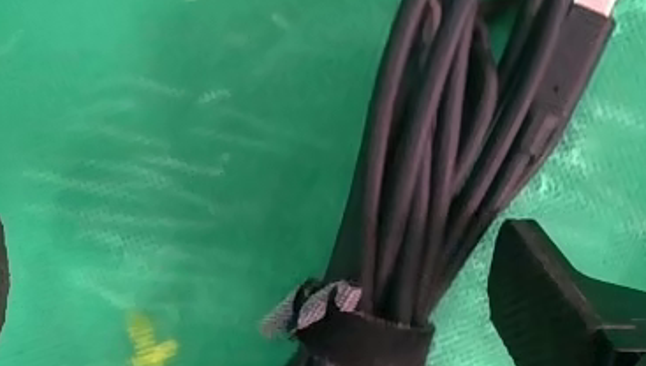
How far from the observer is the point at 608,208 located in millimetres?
169

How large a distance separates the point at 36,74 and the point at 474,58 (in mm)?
90

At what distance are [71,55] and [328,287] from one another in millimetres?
74

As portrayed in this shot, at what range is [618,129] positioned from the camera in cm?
16.7

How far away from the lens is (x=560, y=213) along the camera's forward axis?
169 mm

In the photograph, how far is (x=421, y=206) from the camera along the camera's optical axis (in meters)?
0.143

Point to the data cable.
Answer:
[447, 169]

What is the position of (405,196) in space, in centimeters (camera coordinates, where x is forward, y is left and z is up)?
(14.1, -1.4, -0.2)

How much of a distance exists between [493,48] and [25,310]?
0.114 m

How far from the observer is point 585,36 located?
0.146m

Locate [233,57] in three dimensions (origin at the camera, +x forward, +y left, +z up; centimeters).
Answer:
(16.1, 1.9, 2.6)

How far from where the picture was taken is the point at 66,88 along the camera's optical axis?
0.159 m

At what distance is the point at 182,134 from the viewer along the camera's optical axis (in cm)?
16.2

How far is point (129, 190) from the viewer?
0.163m
